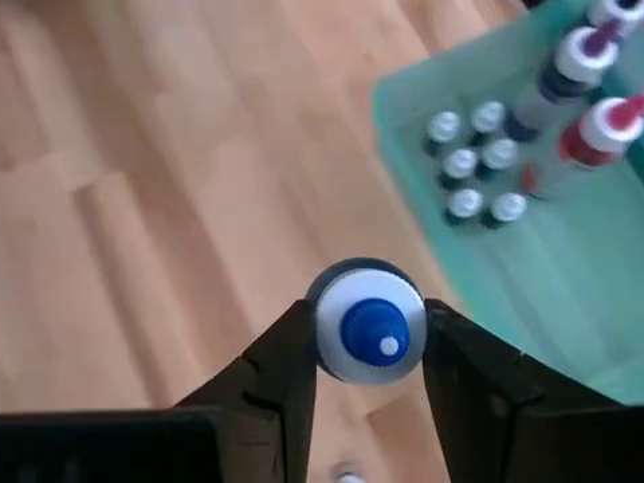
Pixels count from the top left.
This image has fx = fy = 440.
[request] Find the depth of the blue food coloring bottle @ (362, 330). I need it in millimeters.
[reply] Approximately 89 millimeters.
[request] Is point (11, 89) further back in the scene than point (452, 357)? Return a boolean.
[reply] True
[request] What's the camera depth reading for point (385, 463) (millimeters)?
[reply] Approximately 300 millimeters.
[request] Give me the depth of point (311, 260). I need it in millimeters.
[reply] Approximately 328 millimeters.
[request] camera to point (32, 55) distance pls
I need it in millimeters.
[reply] Approximately 376 millimeters.
